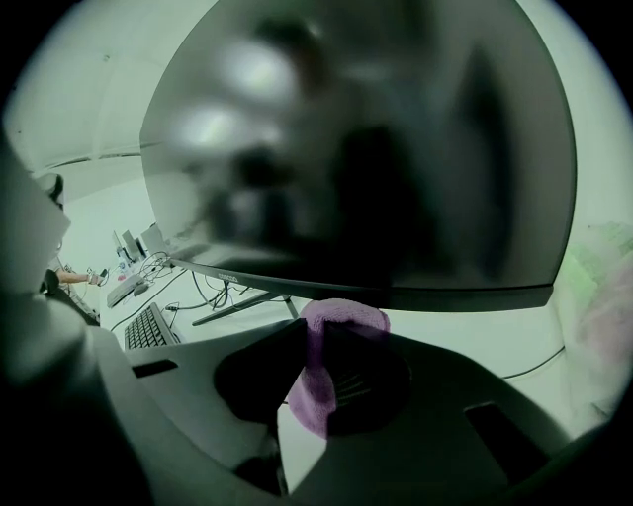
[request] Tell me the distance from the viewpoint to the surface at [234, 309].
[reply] 11.4 in, roughly.
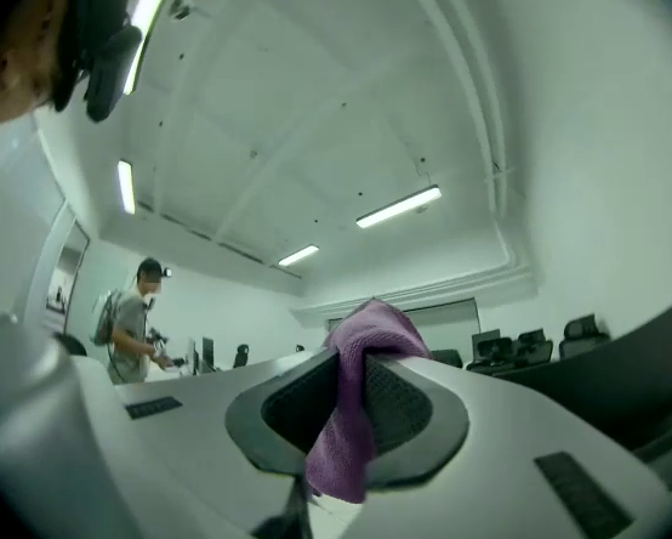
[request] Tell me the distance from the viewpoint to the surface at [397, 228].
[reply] 139.2 in, roughly.
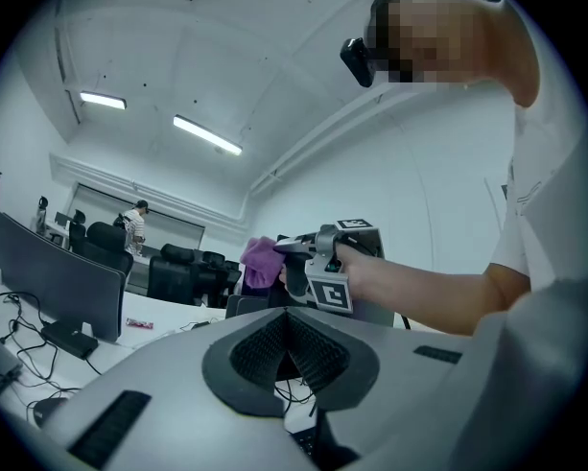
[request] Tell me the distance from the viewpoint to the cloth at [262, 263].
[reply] 10.5 in, roughly.
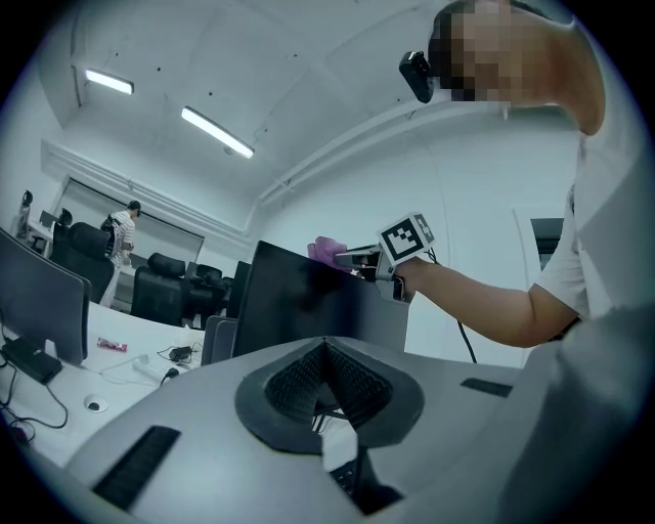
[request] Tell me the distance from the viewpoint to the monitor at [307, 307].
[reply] 11.9 in, roughly.
